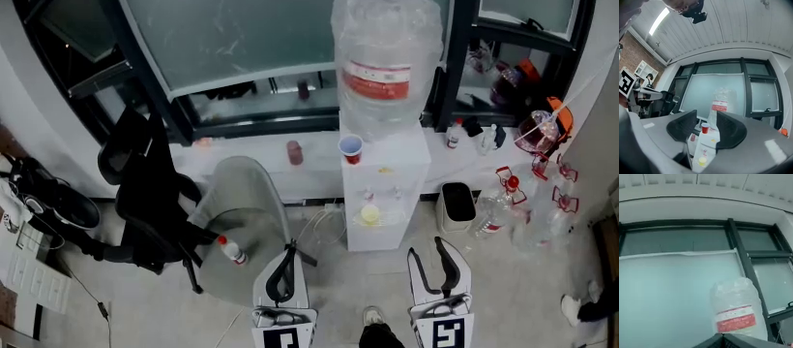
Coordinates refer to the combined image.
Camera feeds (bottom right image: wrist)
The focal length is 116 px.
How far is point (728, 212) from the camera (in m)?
1.60
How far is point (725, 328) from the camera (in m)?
0.51
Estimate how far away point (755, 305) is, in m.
0.56
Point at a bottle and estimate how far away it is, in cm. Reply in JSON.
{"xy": [735, 307], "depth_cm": 52.5}
